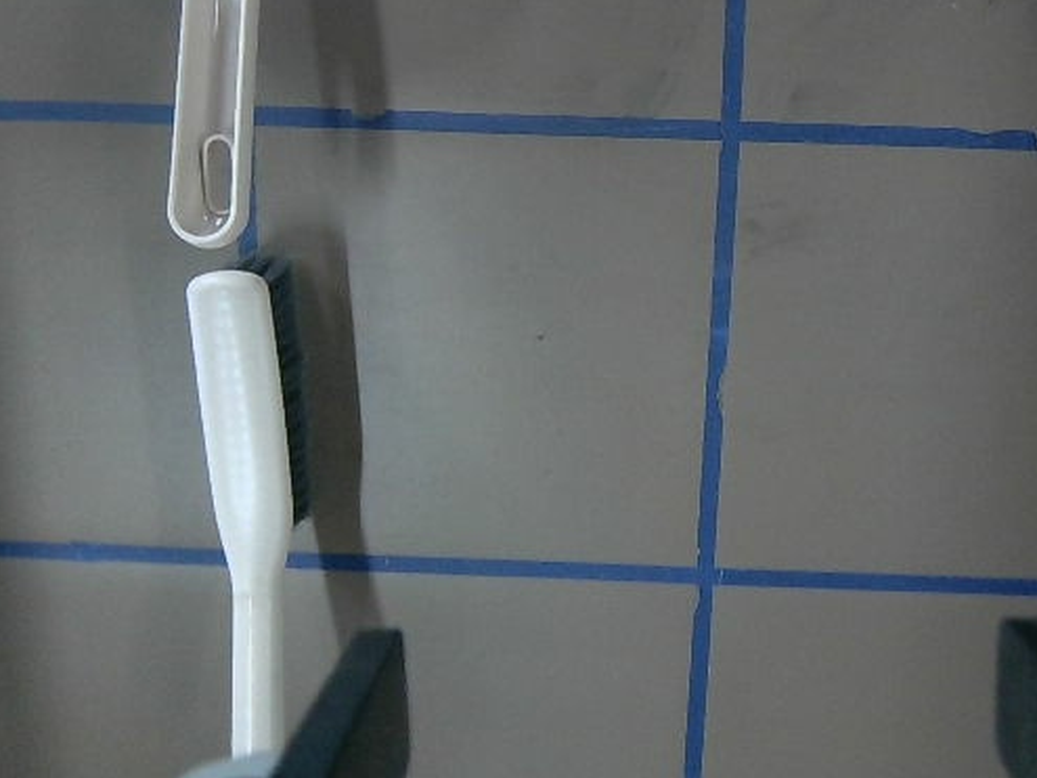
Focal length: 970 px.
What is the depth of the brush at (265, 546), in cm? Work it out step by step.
True span ≈ 22.0 cm
Edge pixels: (238, 268), (282, 721)
Span in pixels = √((282 − 238)² + (721 − 268)²) = 455 px
Distance from the camera = focal length × true span / span in pixels = 970 × 22.0 / 455 = 46.9 cm
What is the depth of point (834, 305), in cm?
49.7
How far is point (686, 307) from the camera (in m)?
0.498
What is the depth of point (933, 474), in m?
0.511
